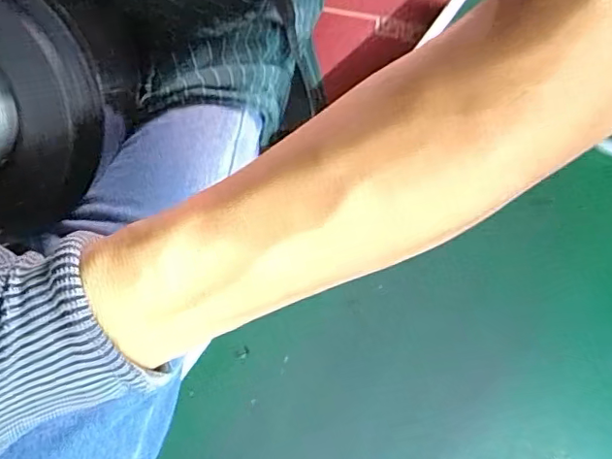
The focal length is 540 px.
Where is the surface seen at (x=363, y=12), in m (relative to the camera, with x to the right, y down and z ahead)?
(0.053, -0.206, 0.512)

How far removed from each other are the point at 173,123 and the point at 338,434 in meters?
0.233

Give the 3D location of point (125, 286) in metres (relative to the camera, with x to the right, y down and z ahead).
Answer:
(-0.056, 0.018, 0.164)

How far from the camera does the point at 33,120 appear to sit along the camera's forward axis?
21.1 centimetres

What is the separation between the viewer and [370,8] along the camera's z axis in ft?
1.683

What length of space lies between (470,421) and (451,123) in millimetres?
288

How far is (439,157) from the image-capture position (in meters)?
0.162

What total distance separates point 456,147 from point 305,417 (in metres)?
0.262

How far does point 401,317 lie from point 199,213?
0.896 feet

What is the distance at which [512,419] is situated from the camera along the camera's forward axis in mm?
393

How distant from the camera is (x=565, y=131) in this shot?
0.166 metres

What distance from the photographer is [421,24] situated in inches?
19.71

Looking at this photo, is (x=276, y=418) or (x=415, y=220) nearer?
(x=415, y=220)

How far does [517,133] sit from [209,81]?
203 millimetres

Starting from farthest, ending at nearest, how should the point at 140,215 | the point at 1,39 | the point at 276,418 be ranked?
the point at 276,418 > the point at 140,215 > the point at 1,39

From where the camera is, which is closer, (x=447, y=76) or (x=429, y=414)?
(x=447, y=76)

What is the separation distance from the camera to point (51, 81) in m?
0.207

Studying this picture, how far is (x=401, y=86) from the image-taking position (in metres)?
0.175

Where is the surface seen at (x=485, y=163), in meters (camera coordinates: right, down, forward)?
(0.052, -0.019, 0.162)

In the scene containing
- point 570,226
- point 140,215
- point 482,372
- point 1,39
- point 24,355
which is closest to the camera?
point 24,355

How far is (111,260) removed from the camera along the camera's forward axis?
165mm

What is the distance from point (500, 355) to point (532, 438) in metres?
0.057
